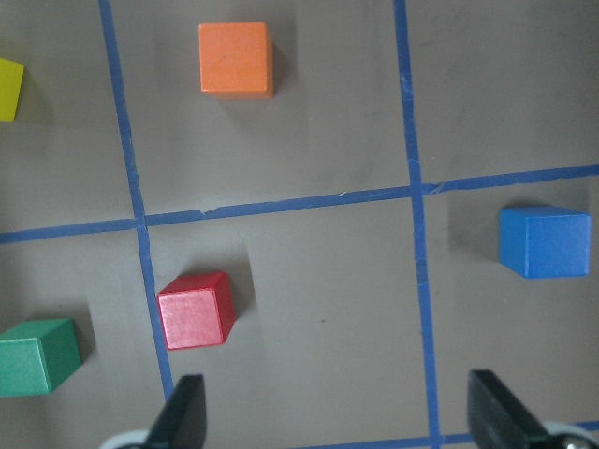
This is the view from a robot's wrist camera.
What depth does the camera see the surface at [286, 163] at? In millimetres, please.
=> Somewhere near 374 millimetres.
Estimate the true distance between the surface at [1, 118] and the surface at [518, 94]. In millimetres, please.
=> Somewhere around 430 millimetres.
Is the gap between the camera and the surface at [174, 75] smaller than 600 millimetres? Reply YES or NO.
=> YES
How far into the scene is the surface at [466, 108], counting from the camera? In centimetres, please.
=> It's about 36.3 centimetres away.
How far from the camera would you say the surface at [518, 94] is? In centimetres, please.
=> Depth: 35.9 centimetres.
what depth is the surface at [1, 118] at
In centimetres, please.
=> 36.0 centimetres, roughly.
